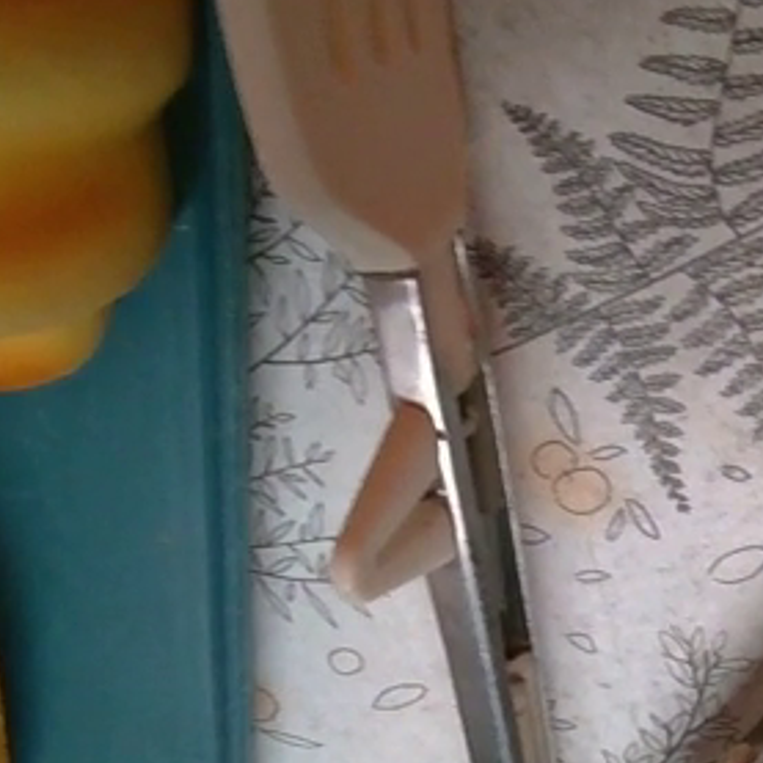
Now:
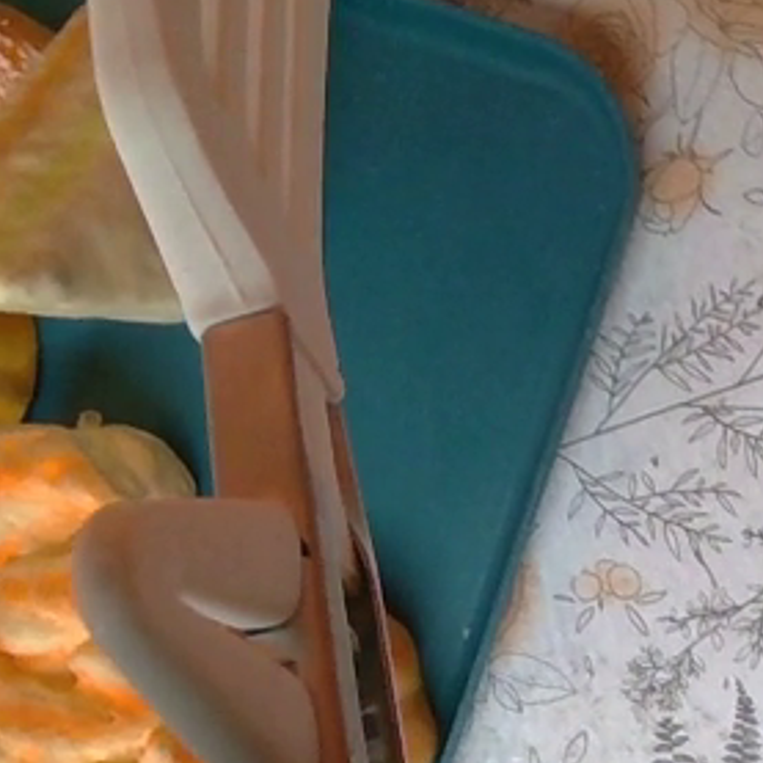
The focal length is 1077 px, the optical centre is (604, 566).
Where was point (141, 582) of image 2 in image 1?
moved
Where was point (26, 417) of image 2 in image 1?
out of view
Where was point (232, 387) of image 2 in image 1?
moved
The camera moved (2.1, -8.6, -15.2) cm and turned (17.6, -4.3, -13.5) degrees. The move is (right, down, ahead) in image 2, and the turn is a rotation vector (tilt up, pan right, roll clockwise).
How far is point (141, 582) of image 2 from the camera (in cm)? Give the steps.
In image 1: it moved, so can't triangulate
Estimated depth ≈ 6.7 cm
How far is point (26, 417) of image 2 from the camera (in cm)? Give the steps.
In image 1: out of view, so can't triangulate
Estimated depth ≈ 32.8 cm
